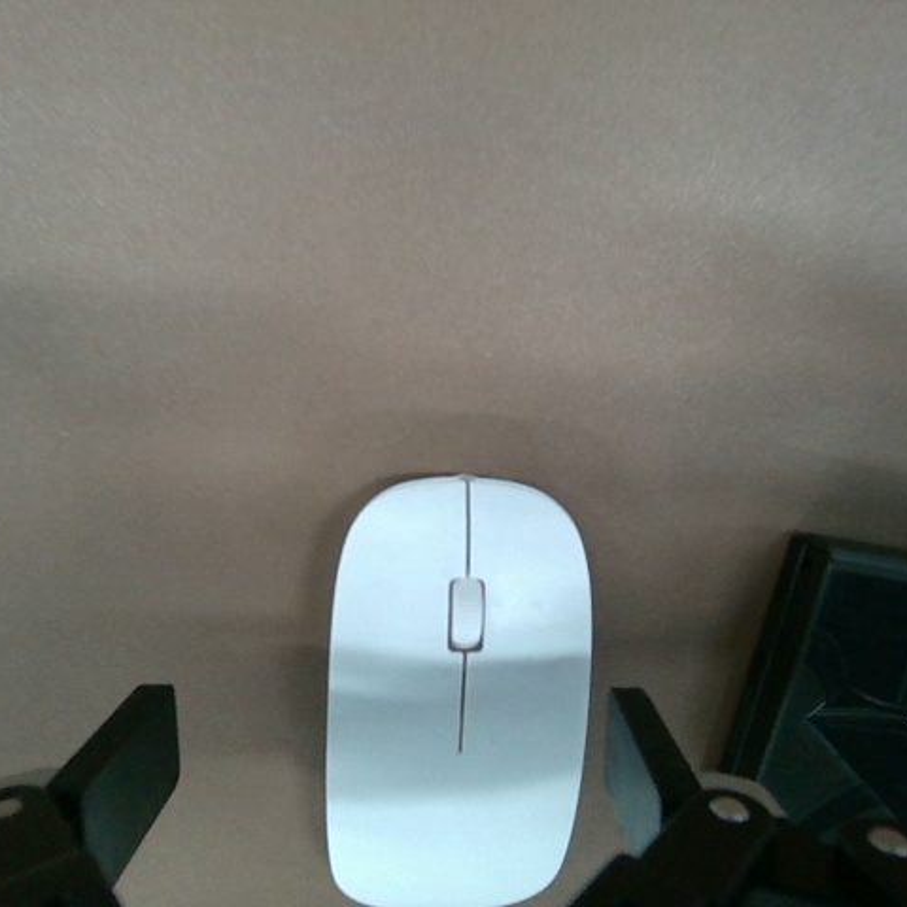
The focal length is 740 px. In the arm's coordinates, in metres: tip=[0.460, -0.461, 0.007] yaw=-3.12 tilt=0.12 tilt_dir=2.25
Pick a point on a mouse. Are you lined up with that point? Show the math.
Mouse: pixel (460, 656)
Going straight down, the gripper lands at: (392, 738)
Gap right in the picture ≈ 0.014 m
Gap up in the picture ≈ 0.022 m
Picture right, in the arm's axes = (cos(yaw), sin(yaw)) = (cos(-3.12), sin(-3.12)) = (-1.000, -0.022)
Picture up, in the arm's axes = (-sin(yaw), cos(yaw)) = (0.022, -1.000)
Move = gap right × picture right + gap up × picture up = 0.014 × (-1.000, -0.022) + 0.022 × (0.022, -1.000) = (-0.014, -0.022) m
Goal = tip + move = (0.460, -0.461) + (-0.014, -0.022) = (0.446, -0.483) m
Distance to move = √((-0.014)² + (-0.022)²) = 0.026 m
Lined up (within 0.02 m)? 0.026 ≥ 0.02, so no
